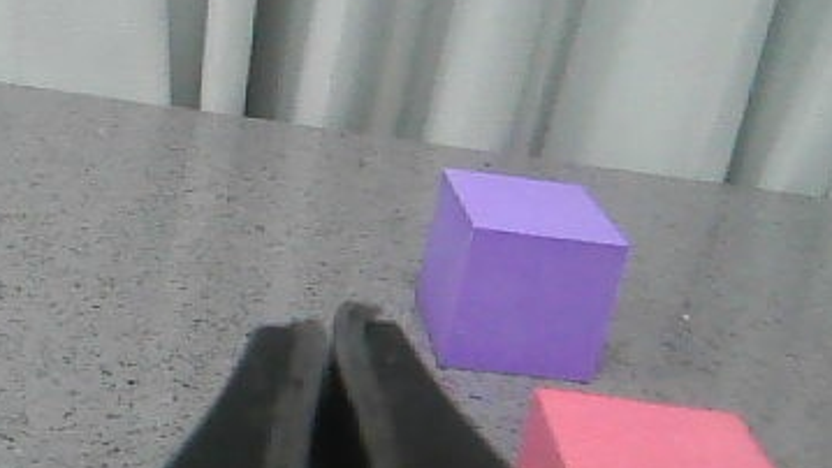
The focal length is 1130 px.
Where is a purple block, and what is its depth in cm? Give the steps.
Pixel: (524, 256)
Edges: (425, 263), (616, 289)
Size in pixels = sqrt((616 - 425)^2 + (289 - 263)^2) = 193 px
Physical size ≈ 7.7 cm
Distance from the camera = focal length * physical size / size in pixels = 1130 * 7.7 / 193 = 45.1 cm
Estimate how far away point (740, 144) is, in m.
0.741
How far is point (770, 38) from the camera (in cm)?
71.7
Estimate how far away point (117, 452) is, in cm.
35.2
